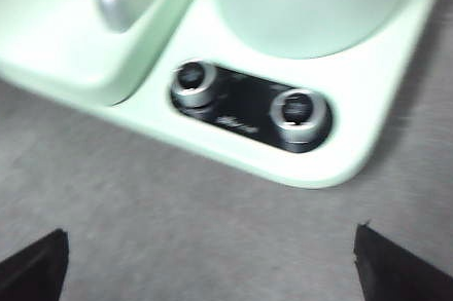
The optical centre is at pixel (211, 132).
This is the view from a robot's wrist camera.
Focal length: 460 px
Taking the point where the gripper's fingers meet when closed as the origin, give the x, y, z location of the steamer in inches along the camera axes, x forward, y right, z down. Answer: (6.7, 2.4, -4.5)
